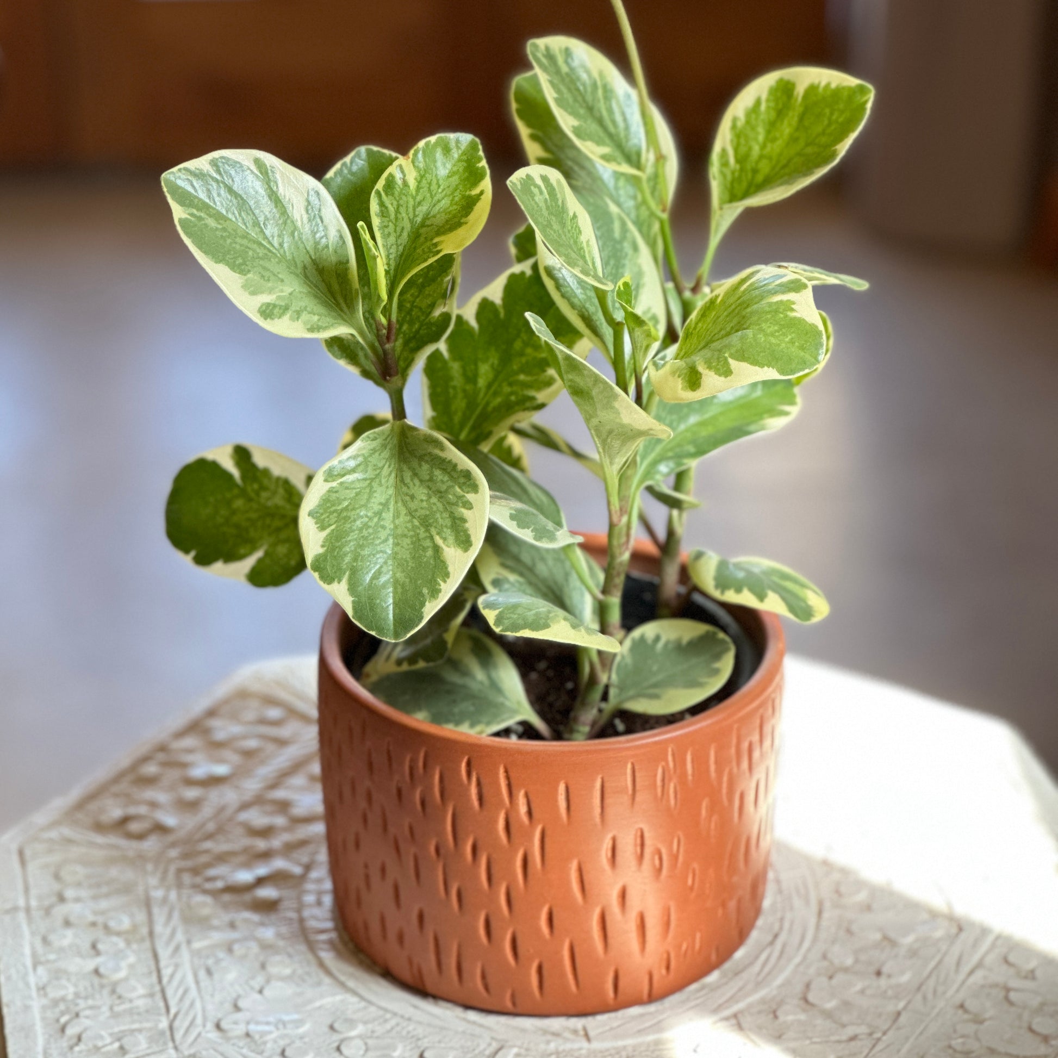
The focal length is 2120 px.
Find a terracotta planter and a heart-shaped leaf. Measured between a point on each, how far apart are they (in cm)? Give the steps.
Terracotta planter: pixel (548, 841), depth ≈ 64.1 cm
Heart-shaped leaf: pixel (393, 526), depth ≈ 60.1 cm
Difference across the image ≈ 10.5 cm
Depth difference = 64.1 − 60.1 = 4.0 cm
Distance = √(difference across the image² + depth difference²) = √(10.5² + 4.0²) = 11.2 cm
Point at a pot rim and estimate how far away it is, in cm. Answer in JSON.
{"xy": [564, 746], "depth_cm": 63.0}
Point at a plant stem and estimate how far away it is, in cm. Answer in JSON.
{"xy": [674, 549], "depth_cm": 70.9}
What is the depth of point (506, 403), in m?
0.665
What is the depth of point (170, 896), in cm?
73.7
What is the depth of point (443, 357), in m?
0.665
